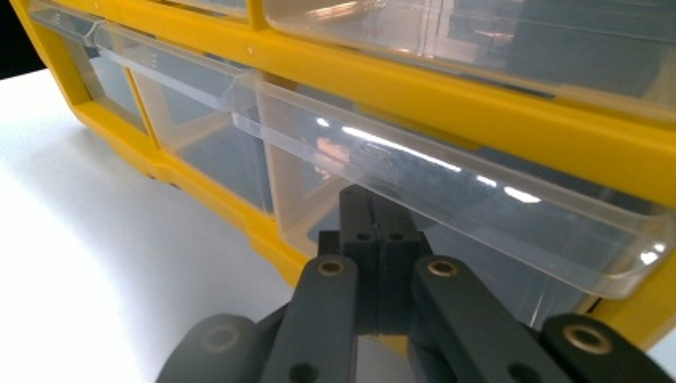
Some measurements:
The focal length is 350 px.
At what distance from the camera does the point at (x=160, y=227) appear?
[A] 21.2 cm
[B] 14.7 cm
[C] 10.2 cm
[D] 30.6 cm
A

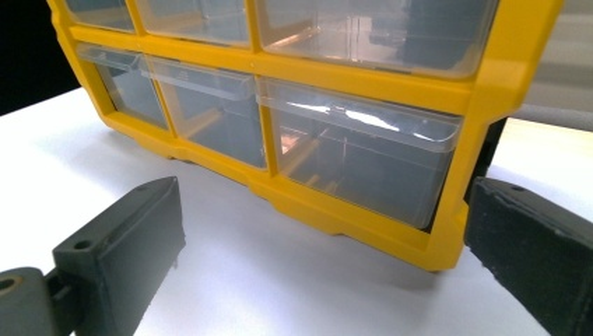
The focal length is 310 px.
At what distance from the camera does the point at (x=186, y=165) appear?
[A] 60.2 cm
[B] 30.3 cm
B

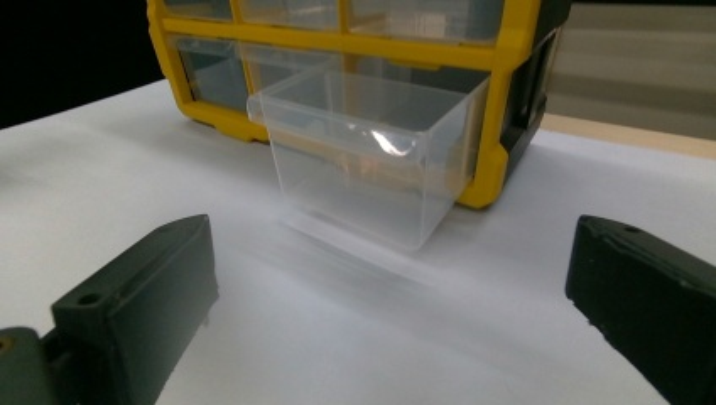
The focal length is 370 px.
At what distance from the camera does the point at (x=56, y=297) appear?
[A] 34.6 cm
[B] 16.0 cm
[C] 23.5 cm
C

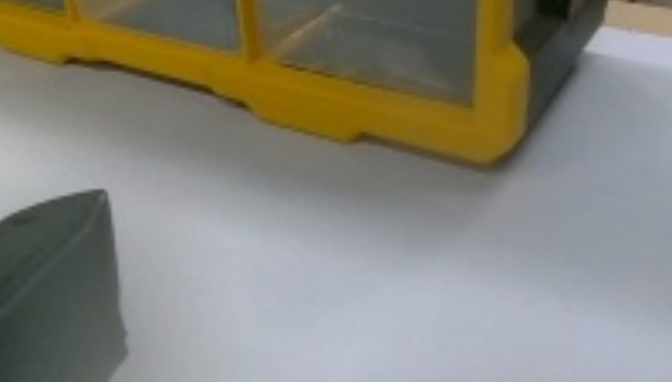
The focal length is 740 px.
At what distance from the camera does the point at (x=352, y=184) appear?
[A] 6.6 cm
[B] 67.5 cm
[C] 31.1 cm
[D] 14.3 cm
C

